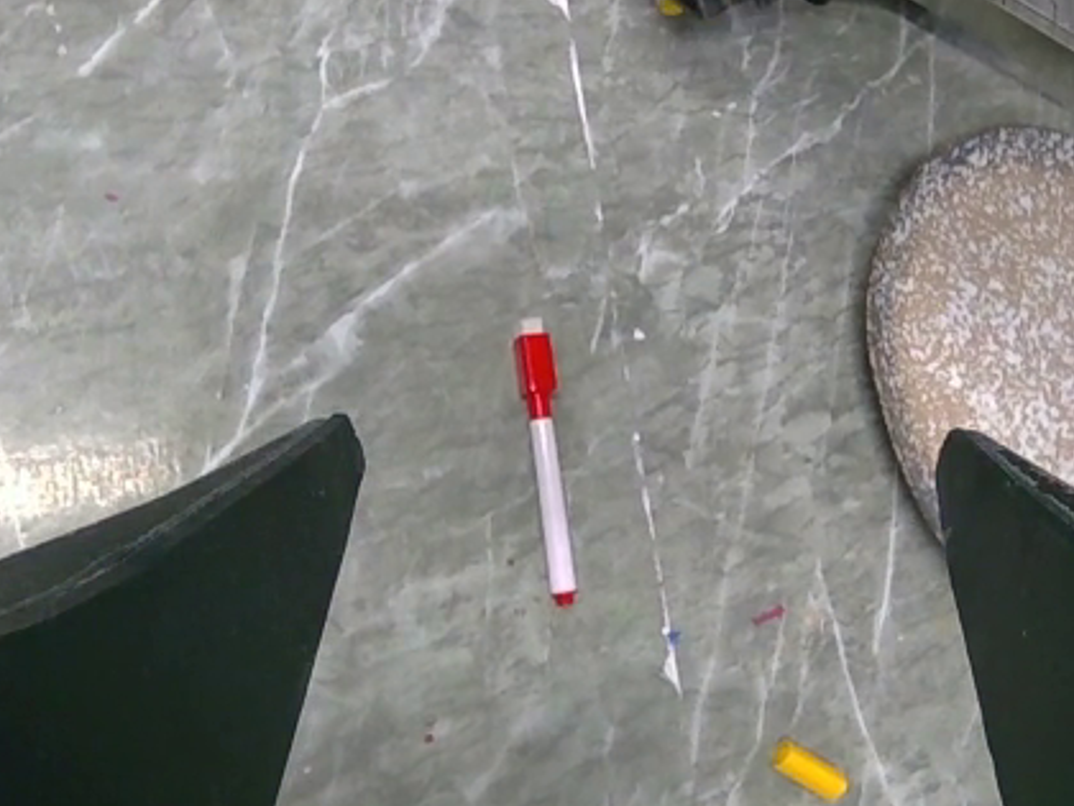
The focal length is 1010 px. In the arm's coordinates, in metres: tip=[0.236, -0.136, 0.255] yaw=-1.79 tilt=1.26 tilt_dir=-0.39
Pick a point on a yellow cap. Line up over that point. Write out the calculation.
Yellow cap: at (811, 771)
Going straight down, the gripper lands at: (355, 577)
Offset right in the picture ≈ 0.185 m
Offset up in the picture ≈ -0.068 m
Picture right, in the arm's axes = (cos(yaw), sin(yaw)) = (cos(-1.79), sin(-1.79)) = (-0.217, -0.976)
Picture up, in the arm's axes = (-sin(yaw), cos(yaw)) = (0.976, -0.217)
Move = offset right × picture right + offset up × picture up = 0.185 × (-0.217, -0.976) + (-0.068) × (0.976, -0.217) = (-0.107, -0.166) m
Goal = tip + move = (0.236, -0.136) + (-0.107, -0.166) = (0.129, -0.302) m
Length of the move = √((-0.107)² + (-0.166)²) = 0.197 m
Lined up already (within 0.02 m)? 0.197 ≥ 0.02, so no
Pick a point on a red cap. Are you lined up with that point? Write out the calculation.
Red cap: at (533, 349)
Going straight down, the gripper lands at: (355, 577)
Offset right in the picture ≈ 0.055 m
Offset up in the picture ≈ 0.089 m
Picture right, in the arm's axes = (cos(yaw), sin(yaw)) = (cos(-1.79), sin(-1.79)) = (-0.217, -0.976)
Picture up, in the arm's axes = (-sin(yaw), cos(yaw)) = (0.976, -0.217)
Move = offset right × picture right + offset up × picture up = 0.055 × (-0.217, -0.976) + 0.089 × (0.976, -0.217) = (0.075, -0.073) m
Goal = tip + move = (0.236, -0.136) + (0.075, -0.073) = (0.311, -0.209) m
Length of the move = √(0.075² + (-0.073)²) = 0.105 m
Lined up (within 0.02 m)? 0.105 ≥ 0.02, so no
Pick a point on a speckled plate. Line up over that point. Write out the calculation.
Speckled plate: at (1052, 316)
Going straight down, the gripper lands at: (355, 577)
Offset right in the picture ≈ 0.339 m
Offset up in the picture ≈ 0.151 m
Picture right, in the arm's axes = (cos(yaw), sin(yaw)) = (cos(-1.79), sin(-1.79)) = (-0.217, -0.976)
Picture up, in the arm's axes = (-sin(yaw), cos(yaw)) = (0.976, -0.217)
Move = offset right × picture right + offset up × picture up = 0.339 × (-0.217, -0.976) + 0.151 × (0.976, -0.217) = (0.074, -0.364) m
Goal = tip + move = (0.236, -0.136) + (0.074, -0.364) = (0.310, -0.500) m
Length of the move = √(0.074² + (-0.364)²) = 0.371 m
Lined up already (within 0.02 m)? 0.371 ≥ 0.02, so no
